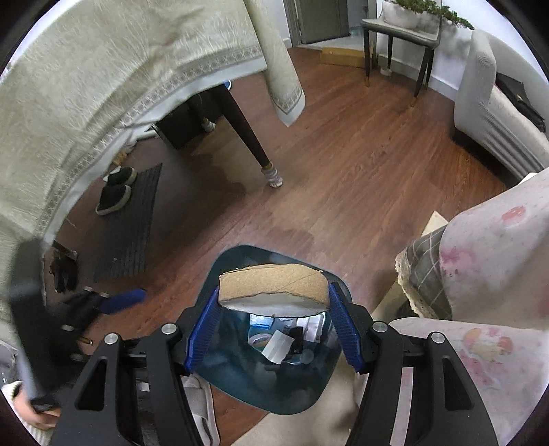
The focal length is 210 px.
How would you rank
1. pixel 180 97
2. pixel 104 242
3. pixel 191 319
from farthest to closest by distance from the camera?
pixel 104 242
pixel 180 97
pixel 191 319

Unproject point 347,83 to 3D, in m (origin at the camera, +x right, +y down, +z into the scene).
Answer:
(0.438, -0.882, 0.971)

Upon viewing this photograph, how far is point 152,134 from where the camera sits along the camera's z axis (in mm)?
1060

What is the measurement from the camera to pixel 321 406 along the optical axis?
0.400 meters

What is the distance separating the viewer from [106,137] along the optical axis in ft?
0.693

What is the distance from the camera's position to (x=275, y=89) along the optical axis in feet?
1.137

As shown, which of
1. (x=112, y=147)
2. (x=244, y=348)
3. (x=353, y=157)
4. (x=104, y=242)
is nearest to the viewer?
(x=112, y=147)

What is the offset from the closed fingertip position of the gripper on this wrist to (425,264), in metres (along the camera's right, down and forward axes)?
(0.203, 0.008, 0.100)

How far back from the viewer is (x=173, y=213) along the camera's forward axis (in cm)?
75.2

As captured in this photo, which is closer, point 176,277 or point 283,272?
point 283,272

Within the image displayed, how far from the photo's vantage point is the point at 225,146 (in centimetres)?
86.3

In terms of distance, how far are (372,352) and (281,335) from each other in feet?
1.475

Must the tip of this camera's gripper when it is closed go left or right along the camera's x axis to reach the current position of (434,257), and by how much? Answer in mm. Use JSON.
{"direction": "right", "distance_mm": 202}

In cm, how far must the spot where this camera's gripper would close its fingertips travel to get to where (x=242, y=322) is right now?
43.6

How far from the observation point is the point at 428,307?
226mm

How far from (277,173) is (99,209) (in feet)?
3.122

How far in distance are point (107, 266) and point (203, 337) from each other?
3.135 ft

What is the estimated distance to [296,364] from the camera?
45.4cm

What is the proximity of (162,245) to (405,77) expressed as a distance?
1.788m

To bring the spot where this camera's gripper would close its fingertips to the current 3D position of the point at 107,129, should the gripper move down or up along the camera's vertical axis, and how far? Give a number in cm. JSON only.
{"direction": "up", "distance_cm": 18.5}

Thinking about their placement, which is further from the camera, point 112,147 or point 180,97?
point 180,97

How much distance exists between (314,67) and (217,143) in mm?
957

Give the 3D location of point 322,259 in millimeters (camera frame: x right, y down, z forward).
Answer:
(136, 78, 580)

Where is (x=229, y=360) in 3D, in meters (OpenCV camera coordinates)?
(-0.088, 0.253, 0.351)

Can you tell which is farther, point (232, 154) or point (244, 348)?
point (232, 154)

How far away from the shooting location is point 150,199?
816 millimetres

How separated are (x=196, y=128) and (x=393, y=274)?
1040 mm
